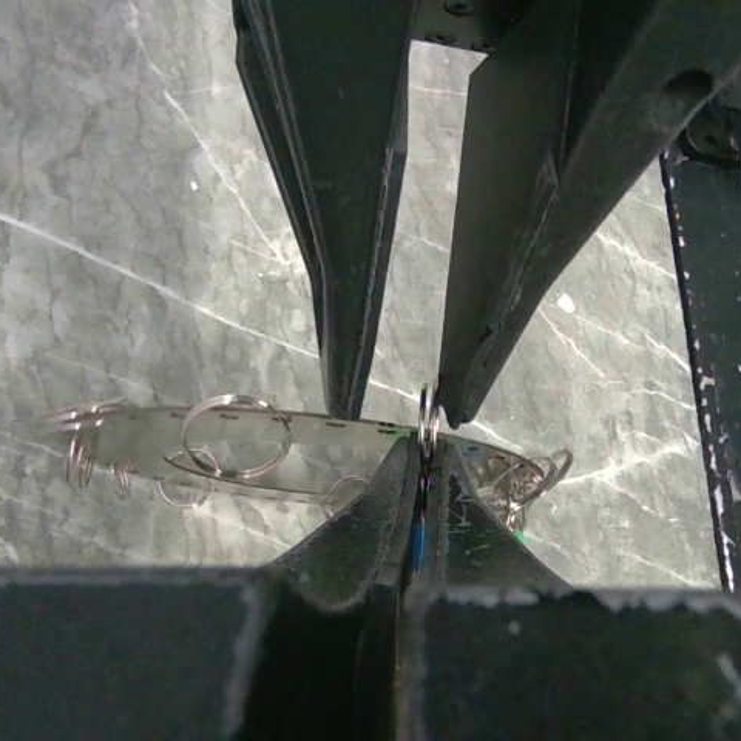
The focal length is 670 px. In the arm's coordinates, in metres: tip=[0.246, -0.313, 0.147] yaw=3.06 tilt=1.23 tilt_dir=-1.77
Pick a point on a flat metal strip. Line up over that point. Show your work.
Flat metal strip: at (139, 437)
Spot straight below the gripper: (339, 516)
Error right in the picture: about -0.077 m
Error up in the picture: about 0.024 m
Picture right, in the arm's axes = (cos(yaw), sin(yaw)) = (cos(3.06), sin(3.06)) = (-0.997, 0.082)
Picture up, in the arm's axes = (-sin(yaw), cos(yaw)) = (-0.082, -0.997)
Move = error right * picture right + error up * picture up = -0.077 * (-0.997, 0.082) + 0.024 * (-0.082, -0.997) = (0.075, -0.030) m
Target = tip + move = (0.246, -0.313) + (0.075, -0.030) = (0.321, -0.343) m
Length of the move = sqrt(0.075^2 + (-0.030)^2) = 0.081 m
Lined up to begin with (within 0.02 m)? 0.081 >= 0.02, so no
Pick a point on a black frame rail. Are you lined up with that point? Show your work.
Black frame rail: at (734, 388)
Spot straight below the gripper: (339, 516)
Error right in the picture: about 0.209 m
Error up in the picture: about 0.079 m
Picture right, in the arm's axes = (cos(yaw), sin(yaw)) = (cos(3.06), sin(3.06)) = (-0.997, 0.082)
Picture up, in the arm's axes = (-sin(yaw), cos(yaw)) = (-0.082, -0.997)
Move = error right * picture right + error up * picture up = 0.209 * (-0.997, 0.082) + 0.079 * (-0.082, -0.997) = (-0.215, -0.062) m
Target = tip + move = (0.246, -0.313) + (-0.215, -0.062) = (0.031, -0.375) m
Length of the move = sqrt((-0.215)^2 + (-0.062)^2) = 0.224 m
Lined up (within 0.02 m)? 0.224 >= 0.02, so no
